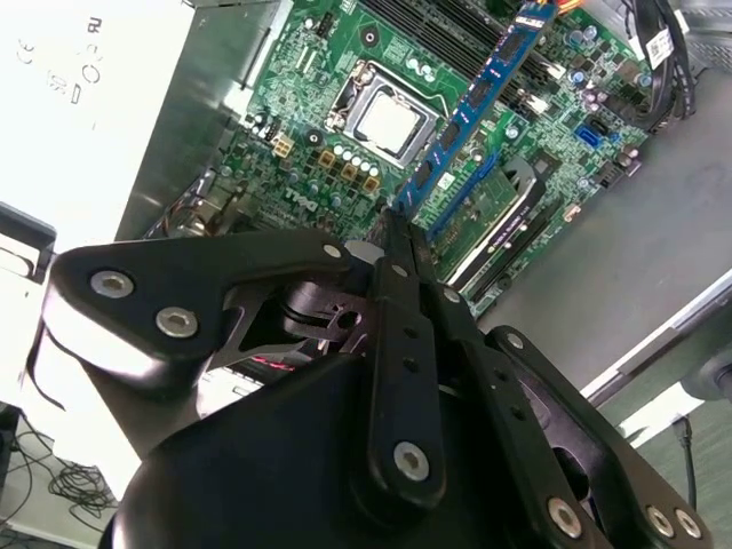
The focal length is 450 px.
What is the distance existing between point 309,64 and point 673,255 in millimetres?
247

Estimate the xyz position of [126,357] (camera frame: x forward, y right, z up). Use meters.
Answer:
(0.067, -0.035, -0.013)

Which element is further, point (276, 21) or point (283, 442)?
point (276, 21)

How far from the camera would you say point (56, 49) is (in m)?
0.162

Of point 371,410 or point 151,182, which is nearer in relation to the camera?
point 371,410

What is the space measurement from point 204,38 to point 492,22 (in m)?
0.179

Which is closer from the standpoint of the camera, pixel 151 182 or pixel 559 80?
pixel 151 182

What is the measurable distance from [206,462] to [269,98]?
28.9 centimetres

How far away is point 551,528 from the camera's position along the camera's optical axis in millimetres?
63

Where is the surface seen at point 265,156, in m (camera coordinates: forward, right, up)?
(0.327, -0.071, 0.084)

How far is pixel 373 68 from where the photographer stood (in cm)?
28.9

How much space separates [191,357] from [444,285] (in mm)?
81

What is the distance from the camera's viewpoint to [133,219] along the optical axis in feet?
0.709

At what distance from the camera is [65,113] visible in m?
0.175

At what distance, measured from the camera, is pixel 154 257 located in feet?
0.271

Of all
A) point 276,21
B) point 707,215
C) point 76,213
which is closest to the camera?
point 76,213

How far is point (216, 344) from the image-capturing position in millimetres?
73

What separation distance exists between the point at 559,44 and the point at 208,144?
23.5cm

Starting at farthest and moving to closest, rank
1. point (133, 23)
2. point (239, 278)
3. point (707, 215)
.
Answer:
1. point (707, 215)
2. point (133, 23)
3. point (239, 278)

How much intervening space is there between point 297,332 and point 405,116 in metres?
0.229

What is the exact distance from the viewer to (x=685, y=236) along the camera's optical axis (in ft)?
0.816

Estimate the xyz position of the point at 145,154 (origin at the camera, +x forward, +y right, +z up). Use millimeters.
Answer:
(185, -90, 48)

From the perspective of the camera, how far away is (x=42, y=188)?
0.629 ft
